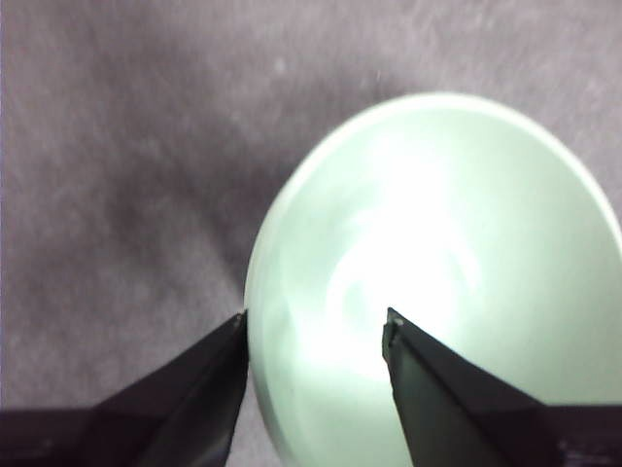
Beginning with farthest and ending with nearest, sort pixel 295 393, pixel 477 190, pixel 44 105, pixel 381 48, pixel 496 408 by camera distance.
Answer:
pixel 381 48, pixel 44 105, pixel 477 190, pixel 295 393, pixel 496 408

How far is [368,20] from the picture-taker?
245mm

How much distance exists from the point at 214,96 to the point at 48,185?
8.9 centimetres

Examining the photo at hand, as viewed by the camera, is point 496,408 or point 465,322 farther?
point 465,322

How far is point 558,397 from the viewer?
0.560 feet

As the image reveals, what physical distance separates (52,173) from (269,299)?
133 millimetres

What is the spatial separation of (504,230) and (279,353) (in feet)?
0.354

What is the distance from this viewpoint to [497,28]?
25.6 centimetres

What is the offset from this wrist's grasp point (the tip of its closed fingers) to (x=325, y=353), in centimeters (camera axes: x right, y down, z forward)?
(0.3, 2.4, 5.4)

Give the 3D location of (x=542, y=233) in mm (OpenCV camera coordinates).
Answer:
(91, 0, 179)

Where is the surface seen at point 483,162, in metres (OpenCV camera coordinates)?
(0.064, -0.028, 0.172)

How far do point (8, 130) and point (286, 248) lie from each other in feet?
0.505

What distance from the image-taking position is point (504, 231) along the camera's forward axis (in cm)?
18.8

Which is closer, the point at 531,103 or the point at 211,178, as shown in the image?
the point at 211,178

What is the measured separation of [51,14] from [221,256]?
0.147m

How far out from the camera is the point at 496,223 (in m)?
0.189

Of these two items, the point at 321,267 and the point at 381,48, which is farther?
the point at 381,48

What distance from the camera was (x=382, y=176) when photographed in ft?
0.589

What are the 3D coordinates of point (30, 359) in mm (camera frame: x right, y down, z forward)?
(-128, 56, 197)

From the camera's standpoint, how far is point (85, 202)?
0.210 m

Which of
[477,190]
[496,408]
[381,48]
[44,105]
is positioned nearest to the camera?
[496,408]

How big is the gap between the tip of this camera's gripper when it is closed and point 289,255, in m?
0.038

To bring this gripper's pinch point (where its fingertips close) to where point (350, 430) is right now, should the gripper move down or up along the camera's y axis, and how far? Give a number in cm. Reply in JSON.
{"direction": "down", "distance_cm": 4.7}

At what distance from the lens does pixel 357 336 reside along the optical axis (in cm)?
19.7

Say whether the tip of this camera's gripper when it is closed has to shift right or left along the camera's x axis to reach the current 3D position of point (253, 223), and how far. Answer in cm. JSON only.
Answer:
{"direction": "left", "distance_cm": 3.2}

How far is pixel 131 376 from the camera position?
0.202m

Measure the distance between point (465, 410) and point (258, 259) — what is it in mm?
76
